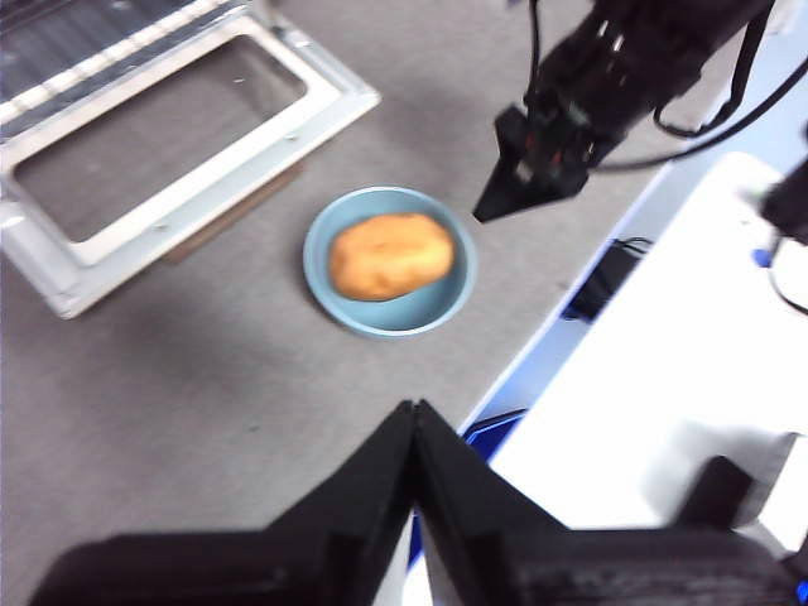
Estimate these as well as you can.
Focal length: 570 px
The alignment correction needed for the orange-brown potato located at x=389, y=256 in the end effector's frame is 0.7 inches to the left and 1.6 inches down.
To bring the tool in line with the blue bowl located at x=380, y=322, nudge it left.
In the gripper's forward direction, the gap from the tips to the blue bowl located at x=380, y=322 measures 12.0 inches.
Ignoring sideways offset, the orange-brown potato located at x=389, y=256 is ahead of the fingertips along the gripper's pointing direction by 11.5 inches.
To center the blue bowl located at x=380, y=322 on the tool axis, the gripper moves 1.0 inches to the left and 3.8 inches down.
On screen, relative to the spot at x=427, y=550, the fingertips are higher.
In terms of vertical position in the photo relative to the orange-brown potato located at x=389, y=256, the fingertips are further down.
